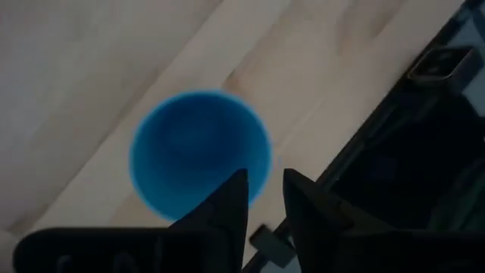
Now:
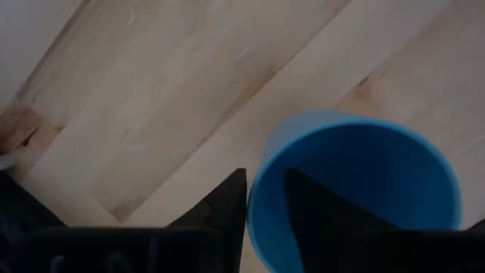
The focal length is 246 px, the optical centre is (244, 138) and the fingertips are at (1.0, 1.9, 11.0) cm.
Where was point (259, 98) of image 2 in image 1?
[150, 95]
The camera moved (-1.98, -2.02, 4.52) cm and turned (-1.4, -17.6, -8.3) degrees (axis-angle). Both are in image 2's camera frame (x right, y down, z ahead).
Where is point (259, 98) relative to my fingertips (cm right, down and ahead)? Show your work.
In image 1: (150, 95)
Lens distortion: small
With the camera's turn undone = (150, 95) rotated by (1.4, 17.6, 8.3) degrees = (236, 84)
Shift in x = 236 − 259 = -23 px
Pixels from centre = 236 − 244 = -8 px
Depth = (focal length × move right − pixels from centre × move ahead) ÷ shift = (246 × (-1.98) − (-8) × 4.52) ÷ (-23) = (-487.08 − (-36.16)) ÷ (-23) = -450.92 ÷ (-23) = 19.6 cm
Right of the camera = (x − centre x) × depth ÷ focal length = (259 − 244) × 19.6 ÷ 246 = 1.2 cm
Down from the camera = (y − centre y) × depth ÷ focal length = (98 − 138) × 19.6 ÷ 246 = -3.2 cm
Offset = (right, down, depth) − fingertips = (1.2, -3.2, 19.6) − (1.0, 1.9, 11.0) = (0.2, -5.1, 8.6) cm
Between the fingers? no
